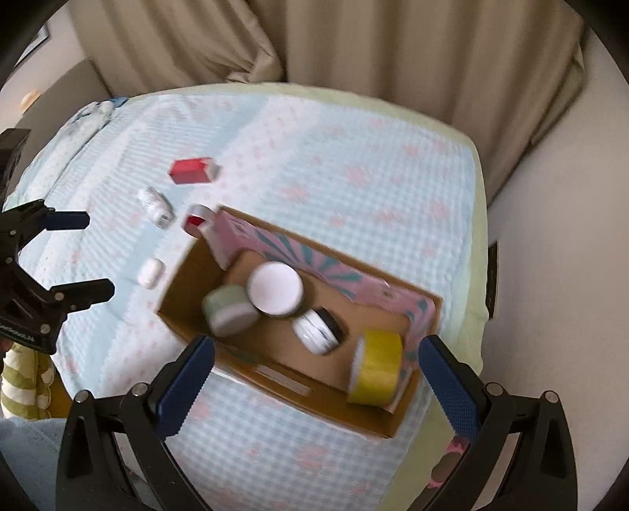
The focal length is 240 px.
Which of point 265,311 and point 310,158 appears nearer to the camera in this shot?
point 265,311

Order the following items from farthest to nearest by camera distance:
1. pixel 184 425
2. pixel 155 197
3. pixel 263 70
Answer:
pixel 263 70 → pixel 155 197 → pixel 184 425

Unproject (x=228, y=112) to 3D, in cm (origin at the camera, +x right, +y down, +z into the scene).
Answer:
(-24.5, -43.8, 54.3)

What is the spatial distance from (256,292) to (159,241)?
0.268 m

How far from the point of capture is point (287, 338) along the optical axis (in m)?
0.324

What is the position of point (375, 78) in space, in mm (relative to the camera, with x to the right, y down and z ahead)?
(176, -568, 540)

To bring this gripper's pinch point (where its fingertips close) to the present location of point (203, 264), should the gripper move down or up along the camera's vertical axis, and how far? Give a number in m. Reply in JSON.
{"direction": "up", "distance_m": 0.042}

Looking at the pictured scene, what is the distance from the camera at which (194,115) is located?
55.6 cm

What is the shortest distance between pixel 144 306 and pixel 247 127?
467mm

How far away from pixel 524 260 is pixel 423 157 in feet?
1.119

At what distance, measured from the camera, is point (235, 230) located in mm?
339

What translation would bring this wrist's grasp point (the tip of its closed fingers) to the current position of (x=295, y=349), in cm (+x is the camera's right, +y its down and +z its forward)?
(-2.9, 7.4, 18.9)

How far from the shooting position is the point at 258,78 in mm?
602

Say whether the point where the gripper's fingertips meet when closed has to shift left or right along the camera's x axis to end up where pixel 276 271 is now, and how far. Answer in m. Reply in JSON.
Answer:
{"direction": "left", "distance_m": 0.051}

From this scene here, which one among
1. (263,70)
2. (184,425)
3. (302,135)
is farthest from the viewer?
(263,70)

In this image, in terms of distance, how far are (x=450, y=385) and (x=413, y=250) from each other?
319mm

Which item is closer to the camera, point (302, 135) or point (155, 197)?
point (155, 197)

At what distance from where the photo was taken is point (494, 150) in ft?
1.728

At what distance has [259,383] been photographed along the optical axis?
8.60 inches

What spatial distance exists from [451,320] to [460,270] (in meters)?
0.085

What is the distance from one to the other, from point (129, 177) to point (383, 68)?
0.783 meters

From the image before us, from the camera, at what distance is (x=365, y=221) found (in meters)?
0.390

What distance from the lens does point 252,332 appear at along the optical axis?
32.8 centimetres

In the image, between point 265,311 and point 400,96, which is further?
point 400,96

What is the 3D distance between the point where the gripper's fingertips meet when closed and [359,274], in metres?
0.155

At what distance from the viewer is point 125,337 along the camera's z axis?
0.326 metres

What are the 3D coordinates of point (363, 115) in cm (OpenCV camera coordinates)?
(11.6, -37.8, 50.3)
